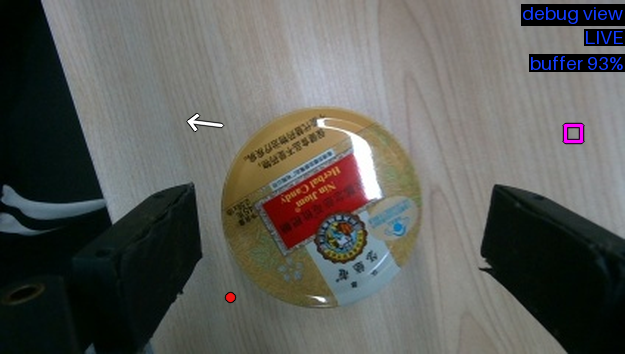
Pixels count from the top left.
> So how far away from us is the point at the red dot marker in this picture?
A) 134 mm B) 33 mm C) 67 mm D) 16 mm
A
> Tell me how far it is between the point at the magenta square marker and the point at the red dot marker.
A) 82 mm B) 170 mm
B
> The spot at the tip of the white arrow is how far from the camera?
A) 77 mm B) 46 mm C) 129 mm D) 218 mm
C
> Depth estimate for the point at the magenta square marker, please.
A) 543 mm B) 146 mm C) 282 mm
B
